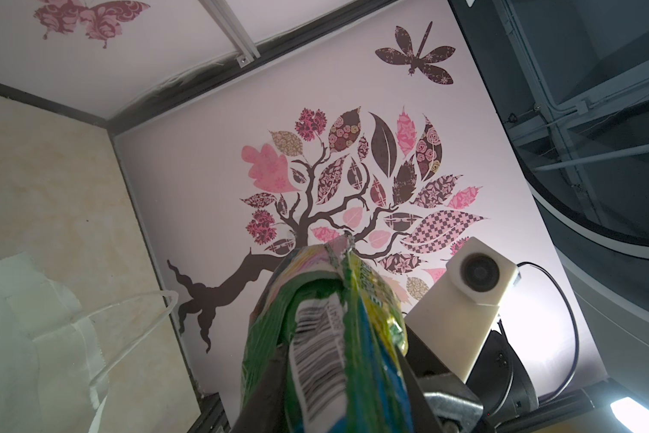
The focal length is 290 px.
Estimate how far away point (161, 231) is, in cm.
79.1
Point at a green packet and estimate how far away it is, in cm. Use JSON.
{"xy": [327, 308], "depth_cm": 8.7}
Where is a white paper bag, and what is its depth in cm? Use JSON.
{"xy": [9, 354], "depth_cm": 25.4}
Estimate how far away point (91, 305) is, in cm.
53.6
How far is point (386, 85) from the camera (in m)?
0.759
